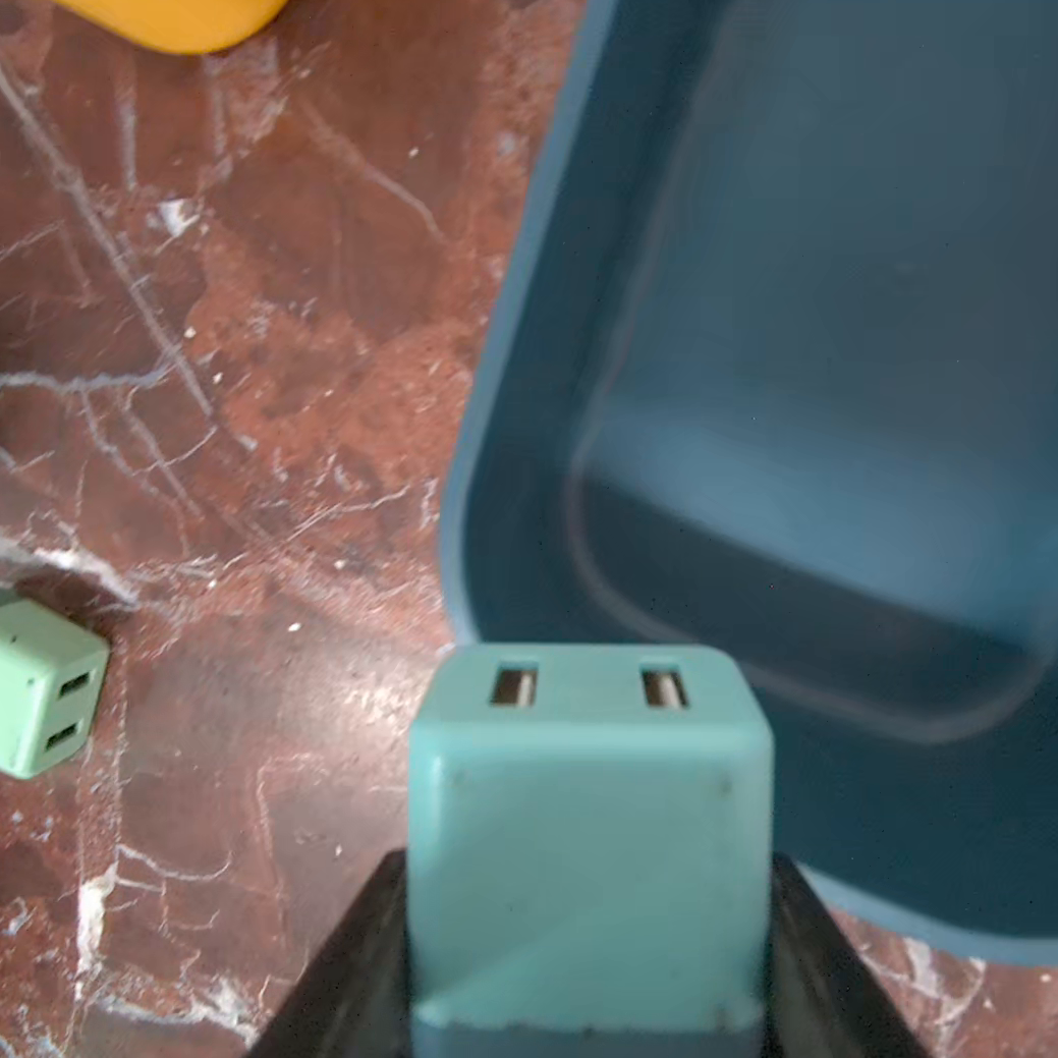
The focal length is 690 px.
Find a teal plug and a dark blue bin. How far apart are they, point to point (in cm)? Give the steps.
Teal plug: at (593, 757), depth ~ 7.1 cm
Dark blue bin: at (1034, 328), depth ~ 17.3 cm
Gap across the image ~ 13.0 cm
Depth gap = 17.3 - 7.1 = 10.2 cm
Distance = sqrt(gap across the image**2 + depth gap**2) = sqrt(13.0**2 + 10.2**2) = 16.5 cm
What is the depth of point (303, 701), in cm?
22.2
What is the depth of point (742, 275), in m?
0.182
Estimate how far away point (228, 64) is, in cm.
20.2
